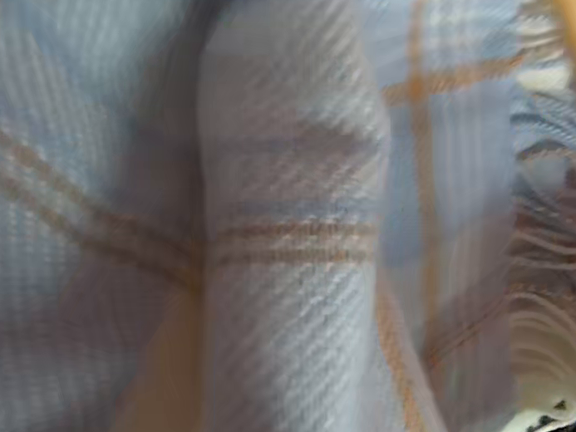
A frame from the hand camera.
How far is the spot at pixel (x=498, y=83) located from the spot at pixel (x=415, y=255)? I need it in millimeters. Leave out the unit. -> 75
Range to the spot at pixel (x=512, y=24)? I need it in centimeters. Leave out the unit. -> 21.4
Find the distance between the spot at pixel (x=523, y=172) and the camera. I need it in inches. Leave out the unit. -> 9.7
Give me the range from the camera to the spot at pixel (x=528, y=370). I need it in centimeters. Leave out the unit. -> 26.7
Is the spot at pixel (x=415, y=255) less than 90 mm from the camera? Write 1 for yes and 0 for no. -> 0
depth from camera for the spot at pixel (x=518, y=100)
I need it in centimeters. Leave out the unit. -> 23.2
